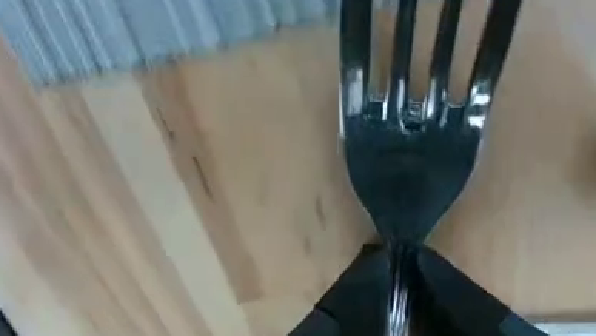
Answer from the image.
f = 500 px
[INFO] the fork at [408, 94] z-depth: 9.8 centimetres
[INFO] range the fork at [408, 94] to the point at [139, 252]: 7.7 centimetres
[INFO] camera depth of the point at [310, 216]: 11.6 centimetres
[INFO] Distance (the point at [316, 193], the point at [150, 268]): 4.9 centimetres
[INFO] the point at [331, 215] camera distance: 11.4 centimetres
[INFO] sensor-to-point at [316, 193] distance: 11.3 centimetres
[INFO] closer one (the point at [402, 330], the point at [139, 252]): The point at [402, 330]
